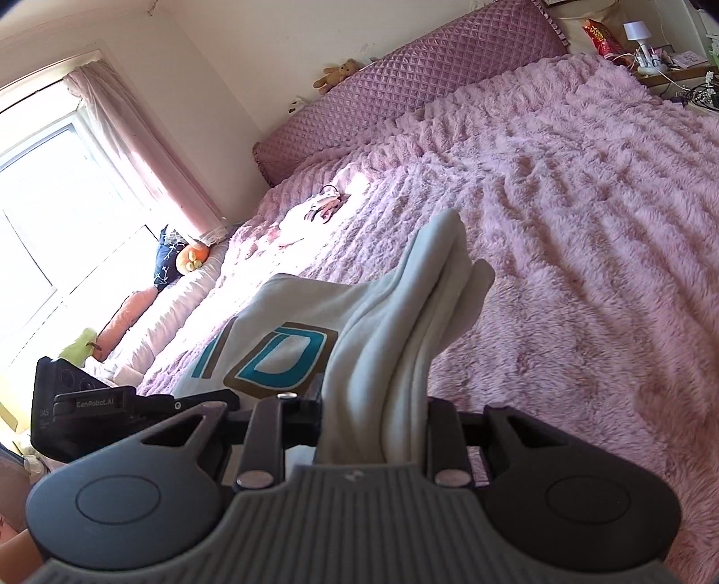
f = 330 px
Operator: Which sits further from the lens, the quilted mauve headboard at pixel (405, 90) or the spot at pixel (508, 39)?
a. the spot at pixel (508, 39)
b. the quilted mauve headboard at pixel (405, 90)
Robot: b.
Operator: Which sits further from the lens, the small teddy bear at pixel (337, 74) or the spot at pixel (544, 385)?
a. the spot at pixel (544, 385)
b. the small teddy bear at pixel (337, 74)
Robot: b.
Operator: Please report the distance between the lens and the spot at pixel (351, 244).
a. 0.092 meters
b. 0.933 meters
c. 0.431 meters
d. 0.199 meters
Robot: b.
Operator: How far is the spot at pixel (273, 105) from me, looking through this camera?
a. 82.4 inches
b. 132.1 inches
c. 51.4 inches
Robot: a.
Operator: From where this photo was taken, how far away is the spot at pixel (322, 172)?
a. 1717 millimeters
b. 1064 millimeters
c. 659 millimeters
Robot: a.
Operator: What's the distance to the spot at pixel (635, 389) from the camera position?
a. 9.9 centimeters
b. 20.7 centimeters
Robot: b.
